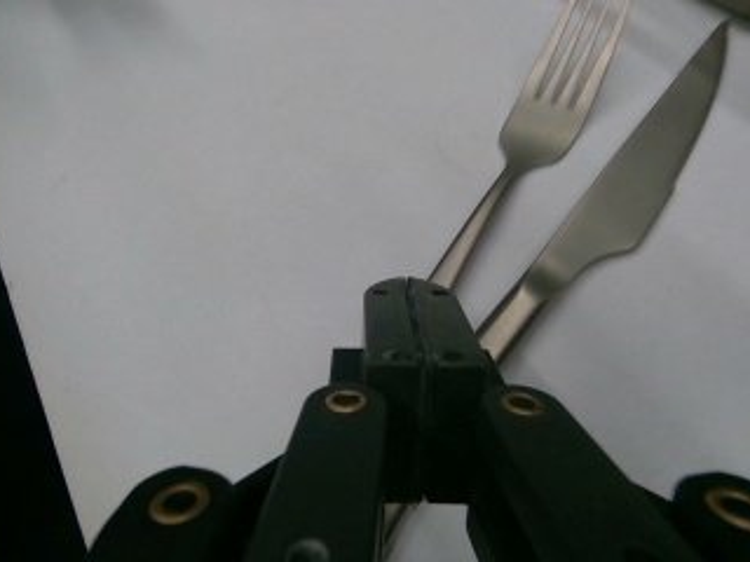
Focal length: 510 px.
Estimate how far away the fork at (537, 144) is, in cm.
17.0
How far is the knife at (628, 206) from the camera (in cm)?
15.0
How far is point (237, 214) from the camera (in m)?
0.17
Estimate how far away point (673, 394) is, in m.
0.12
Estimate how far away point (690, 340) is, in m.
0.13
